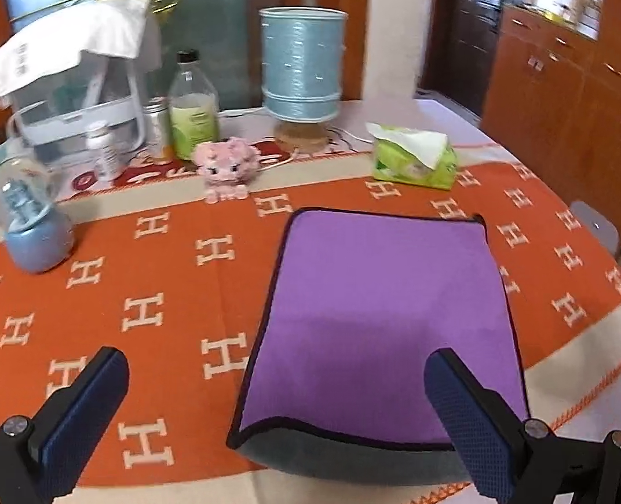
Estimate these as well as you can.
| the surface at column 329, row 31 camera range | 0.470 m |
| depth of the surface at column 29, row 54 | 0.389 m |
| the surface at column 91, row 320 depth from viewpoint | 0.342 m |
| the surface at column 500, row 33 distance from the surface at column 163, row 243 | 2.404 m |
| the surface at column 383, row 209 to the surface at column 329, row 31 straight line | 0.286 m |
